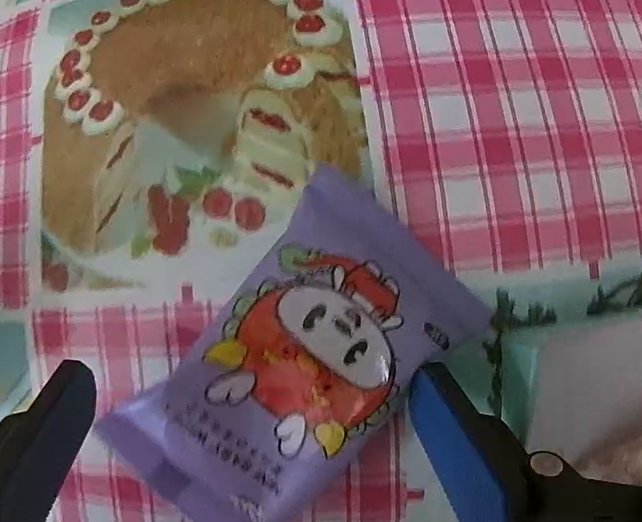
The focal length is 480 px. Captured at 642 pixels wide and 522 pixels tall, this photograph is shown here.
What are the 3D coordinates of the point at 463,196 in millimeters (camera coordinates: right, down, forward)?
(41, -18, 131)

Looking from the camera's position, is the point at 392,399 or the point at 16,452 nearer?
the point at 16,452

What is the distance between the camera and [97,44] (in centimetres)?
14.4

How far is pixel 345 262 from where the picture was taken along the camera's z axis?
121mm

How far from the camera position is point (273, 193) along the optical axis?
0.446 ft

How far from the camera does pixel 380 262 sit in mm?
123

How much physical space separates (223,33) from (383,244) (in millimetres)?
85

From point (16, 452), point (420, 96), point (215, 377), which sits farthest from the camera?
point (420, 96)

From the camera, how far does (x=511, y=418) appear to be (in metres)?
0.111

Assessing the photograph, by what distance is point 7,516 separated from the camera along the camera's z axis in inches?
2.18

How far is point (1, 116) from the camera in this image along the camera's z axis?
14.6cm

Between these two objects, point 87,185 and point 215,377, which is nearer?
point 215,377

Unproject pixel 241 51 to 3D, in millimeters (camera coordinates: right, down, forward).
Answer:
(-24, -66, 140)

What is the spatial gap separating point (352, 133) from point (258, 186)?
3.1 centimetres

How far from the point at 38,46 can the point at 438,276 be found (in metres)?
0.165

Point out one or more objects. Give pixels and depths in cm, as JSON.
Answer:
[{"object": "purple snack packet", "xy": [303, 364], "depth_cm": 11.4}]

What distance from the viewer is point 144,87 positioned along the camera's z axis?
142mm

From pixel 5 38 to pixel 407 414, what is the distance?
0.666 ft
